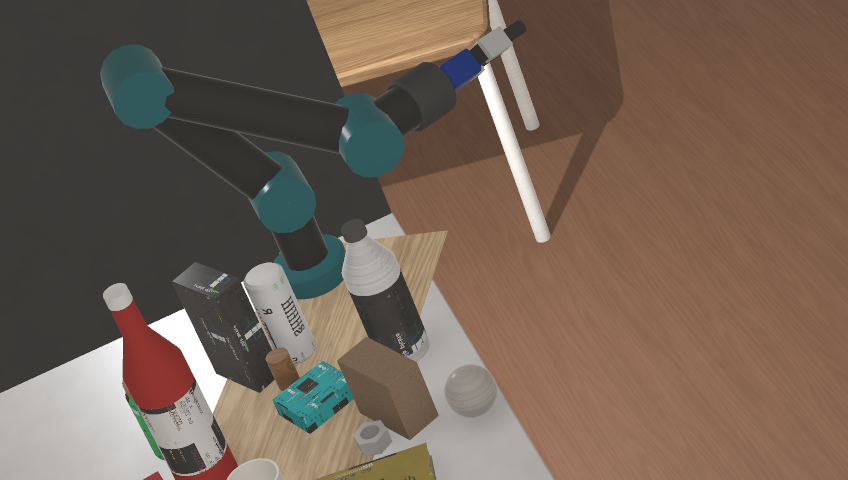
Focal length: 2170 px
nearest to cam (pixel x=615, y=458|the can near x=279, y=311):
the can near x=279, y=311
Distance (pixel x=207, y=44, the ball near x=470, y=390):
0.68m
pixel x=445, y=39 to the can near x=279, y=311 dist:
1.13m
